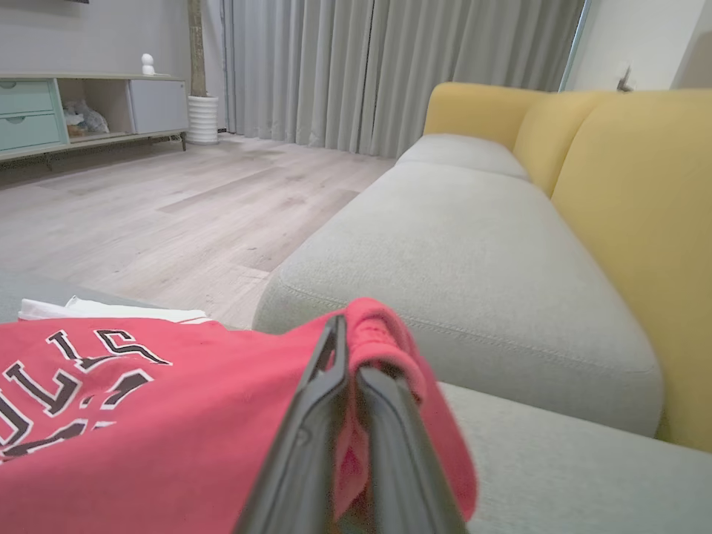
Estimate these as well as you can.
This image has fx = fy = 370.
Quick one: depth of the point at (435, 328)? 46.5 cm from the camera.
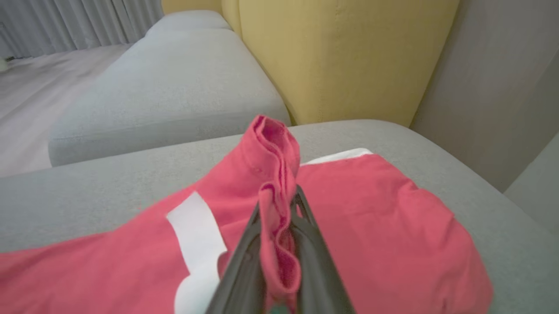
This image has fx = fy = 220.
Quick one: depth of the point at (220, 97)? 50.9 cm from the camera.
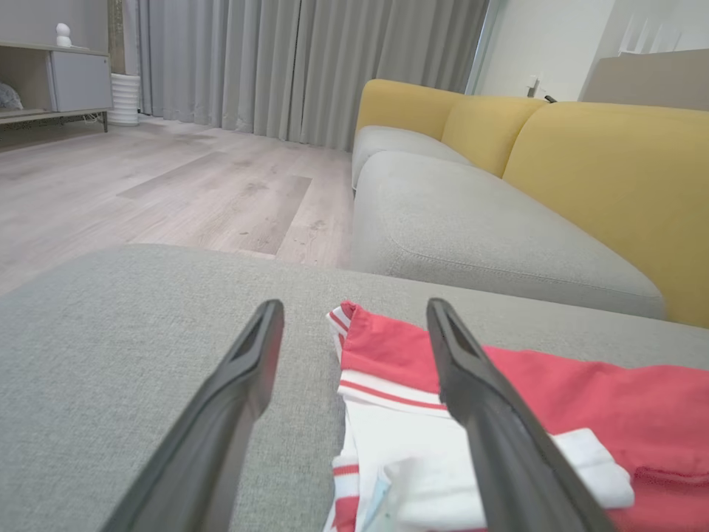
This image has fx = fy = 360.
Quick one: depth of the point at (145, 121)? 310.5 cm from the camera.
